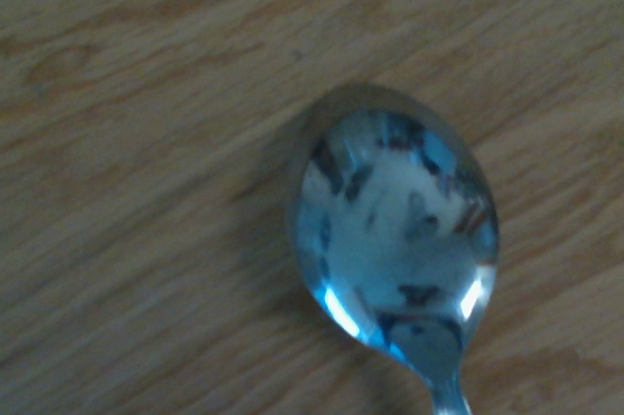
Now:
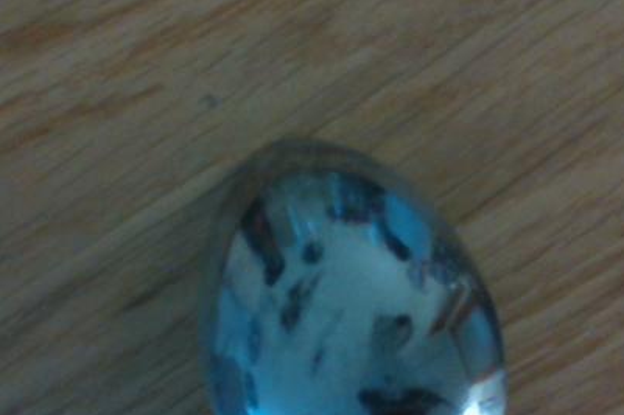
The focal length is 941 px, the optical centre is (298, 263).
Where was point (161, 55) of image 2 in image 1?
[263, 23]
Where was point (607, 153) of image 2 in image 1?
[578, 101]
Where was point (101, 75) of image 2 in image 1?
[221, 36]
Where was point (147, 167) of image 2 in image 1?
[250, 101]
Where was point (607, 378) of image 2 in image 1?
[574, 260]
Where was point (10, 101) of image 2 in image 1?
[156, 52]
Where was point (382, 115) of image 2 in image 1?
[419, 70]
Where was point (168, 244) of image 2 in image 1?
[264, 156]
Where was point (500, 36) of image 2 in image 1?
[504, 18]
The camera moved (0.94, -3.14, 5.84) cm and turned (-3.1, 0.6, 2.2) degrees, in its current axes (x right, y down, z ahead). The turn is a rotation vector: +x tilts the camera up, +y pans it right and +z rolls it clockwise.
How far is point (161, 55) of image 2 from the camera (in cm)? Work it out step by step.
Same point in image 1: (263, 23)
Lens distortion: small
With the camera's turn undone = (263, 23) rotated by (3.1, -0.6, -2.2) degrees = (242, -30)
Disparity in y = -30 − 55 = -85 px
Pixels from centre = -30 − 263 = -293 px
Depth = (focal length × move down − pixels from centre × move ahead) / disparity = (941 × (-3.14) − (-293) × 5.84) / (-85) = (-2954.74 − (-1711.12)) / (-85) = -1243.62 / (-85) = 14.6 cm
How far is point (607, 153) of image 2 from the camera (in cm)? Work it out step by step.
Same point in image 1: (578, 101)
Lens distortion: small
With the camera's turn undone = (578, 101) rotated by (3.1, -0.6, -2.2) degrees = (563, 38)
Disparity in y = 38 − 153 = -115 px
Pixels from centre = 38 − 263 = -225 px
Depth = (focal length × move down − pixels from centre × move ahead) / disparity = (941 × (-3.14) − (-225) × 5.84) / (-115) = (-2954.74 − (-1314)) / (-115) = -1640.74 / (-115) = 14.3 cm
